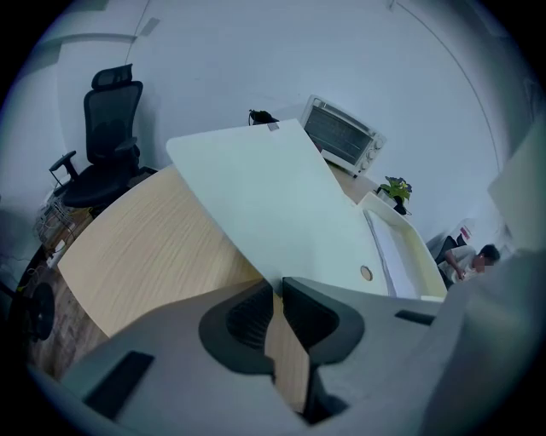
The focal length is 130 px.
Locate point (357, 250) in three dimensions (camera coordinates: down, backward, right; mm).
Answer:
(62, -201, 147)

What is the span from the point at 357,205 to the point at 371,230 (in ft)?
0.30

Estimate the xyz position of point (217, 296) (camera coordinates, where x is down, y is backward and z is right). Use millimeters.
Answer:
(51, -69, -36)

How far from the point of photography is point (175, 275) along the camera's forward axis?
0.10 meters

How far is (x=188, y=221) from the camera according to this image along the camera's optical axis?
0.471 feet

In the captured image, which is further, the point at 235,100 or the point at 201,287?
the point at 235,100

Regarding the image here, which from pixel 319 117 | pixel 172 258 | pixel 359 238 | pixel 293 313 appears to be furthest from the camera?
pixel 319 117

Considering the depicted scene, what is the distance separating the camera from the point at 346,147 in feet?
1.79

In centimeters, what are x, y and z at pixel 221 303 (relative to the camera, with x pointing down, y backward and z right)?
(5.0, -6.1, -3.0)

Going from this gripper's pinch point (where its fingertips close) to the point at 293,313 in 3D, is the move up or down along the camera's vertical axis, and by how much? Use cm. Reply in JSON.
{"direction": "down", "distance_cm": 2.3}

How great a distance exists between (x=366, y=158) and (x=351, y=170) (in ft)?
0.32

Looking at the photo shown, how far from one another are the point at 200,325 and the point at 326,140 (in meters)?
0.71

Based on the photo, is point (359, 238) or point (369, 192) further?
point (369, 192)

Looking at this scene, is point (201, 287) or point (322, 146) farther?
point (322, 146)

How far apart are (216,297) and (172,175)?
0.728 ft

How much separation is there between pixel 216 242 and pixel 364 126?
2.365ft

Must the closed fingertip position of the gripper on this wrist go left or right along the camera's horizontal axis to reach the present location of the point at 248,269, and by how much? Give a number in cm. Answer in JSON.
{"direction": "left", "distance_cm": 3.6}

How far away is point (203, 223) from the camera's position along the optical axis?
0.493 feet

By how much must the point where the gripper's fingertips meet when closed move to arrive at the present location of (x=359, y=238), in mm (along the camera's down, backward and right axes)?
(-9, -119, 162)

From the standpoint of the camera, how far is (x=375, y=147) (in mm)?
489

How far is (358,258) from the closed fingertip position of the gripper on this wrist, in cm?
15.6

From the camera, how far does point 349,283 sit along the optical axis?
15.5 centimetres

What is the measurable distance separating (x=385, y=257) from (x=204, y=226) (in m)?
0.32

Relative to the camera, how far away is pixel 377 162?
0.74 metres

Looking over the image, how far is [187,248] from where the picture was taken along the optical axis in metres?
0.12

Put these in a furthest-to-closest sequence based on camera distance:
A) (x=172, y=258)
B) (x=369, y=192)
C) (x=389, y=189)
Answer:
(x=389, y=189) > (x=369, y=192) > (x=172, y=258)

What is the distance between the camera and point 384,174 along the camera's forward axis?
78.5 cm
